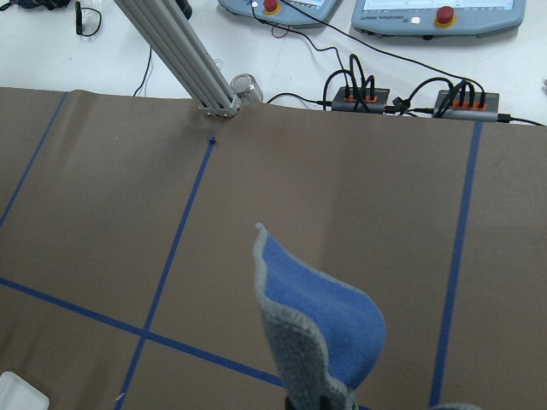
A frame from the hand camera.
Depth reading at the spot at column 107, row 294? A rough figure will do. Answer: 0.63 meters
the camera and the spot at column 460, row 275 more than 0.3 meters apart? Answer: Yes
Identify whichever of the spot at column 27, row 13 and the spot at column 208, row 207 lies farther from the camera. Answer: The spot at column 27, row 13
